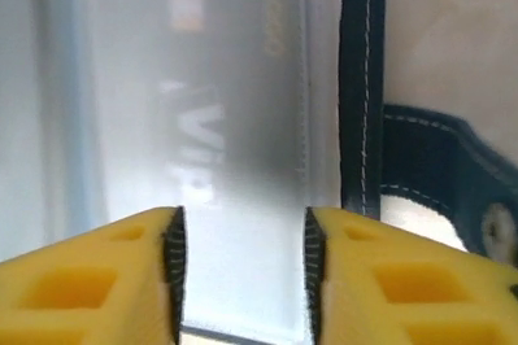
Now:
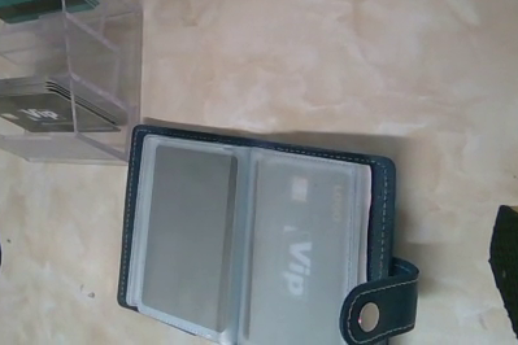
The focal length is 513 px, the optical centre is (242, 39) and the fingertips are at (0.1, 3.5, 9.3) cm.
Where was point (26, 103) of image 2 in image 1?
out of view
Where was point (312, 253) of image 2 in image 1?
[225, 124]
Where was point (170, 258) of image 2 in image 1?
out of view
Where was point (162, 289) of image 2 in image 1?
out of view
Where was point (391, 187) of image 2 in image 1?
out of view
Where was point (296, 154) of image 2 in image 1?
out of view
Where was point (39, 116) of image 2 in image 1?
out of view
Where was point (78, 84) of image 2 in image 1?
out of view
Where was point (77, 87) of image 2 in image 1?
out of view
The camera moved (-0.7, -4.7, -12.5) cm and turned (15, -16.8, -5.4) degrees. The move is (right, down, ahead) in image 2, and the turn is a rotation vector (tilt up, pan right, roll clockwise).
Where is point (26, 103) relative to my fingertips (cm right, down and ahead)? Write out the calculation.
Match in image 1: out of view, so can't triangulate
Depth: about 29.8 cm
Right of the camera: about -12.7 cm
Down from the camera: about 3.7 cm
From the fingertips = (right, down, depth) - fingertips = (-12.7, 3.7, 29.8) - (0.1, 3.5, 9.3) = (-12.8, 0.2, 20.5) cm
Is that point where the fingertips would close? no
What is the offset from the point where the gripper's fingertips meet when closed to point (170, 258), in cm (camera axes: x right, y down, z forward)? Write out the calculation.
Match in image 1: out of view, so can't triangulate
Depth: about 27.0 cm
Right of the camera: about -3.8 cm
Down from the camera: about 11.7 cm
From the fingertips = (right, down, depth) - fingertips = (-3.8, 11.7, 27.0) - (0.1, 3.5, 9.3) = (-3.9, 8.2, 17.7) cm
Is that point where the fingertips would close? no
